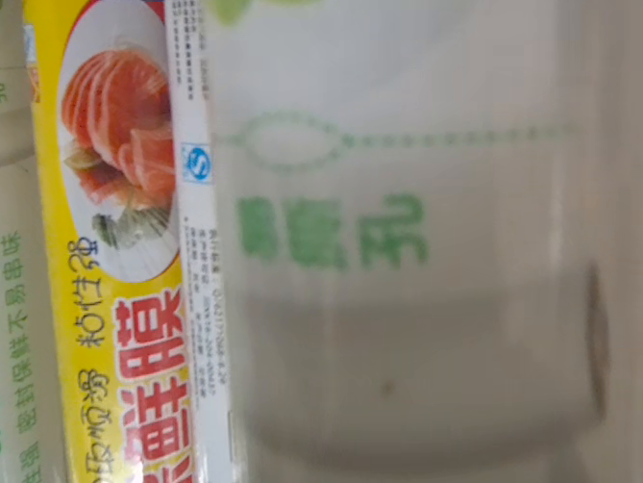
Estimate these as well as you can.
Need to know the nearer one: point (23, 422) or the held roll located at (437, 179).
The held roll located at (437, 179).

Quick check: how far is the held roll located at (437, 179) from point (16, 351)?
0.18 m.

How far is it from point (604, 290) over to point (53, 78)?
0.15 m.

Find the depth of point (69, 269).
0.18 m.

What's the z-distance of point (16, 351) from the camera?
0.20 m.

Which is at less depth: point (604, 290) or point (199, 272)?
Point (604, 290).

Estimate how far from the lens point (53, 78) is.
0.17 m.

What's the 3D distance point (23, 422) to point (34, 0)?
0.11 m.

